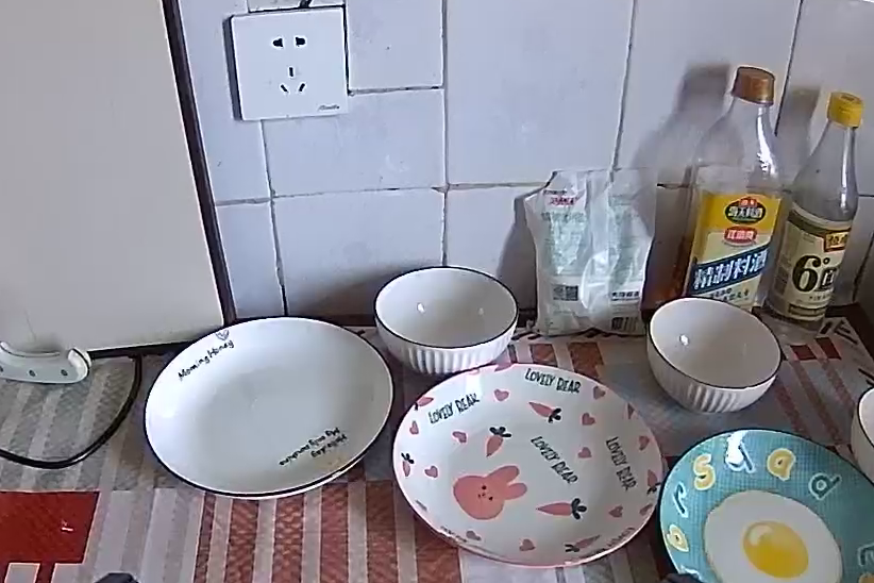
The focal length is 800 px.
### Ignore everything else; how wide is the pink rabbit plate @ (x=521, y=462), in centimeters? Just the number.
19.9

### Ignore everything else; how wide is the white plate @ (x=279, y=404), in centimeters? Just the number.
20.2

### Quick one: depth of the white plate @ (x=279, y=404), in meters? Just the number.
0.661

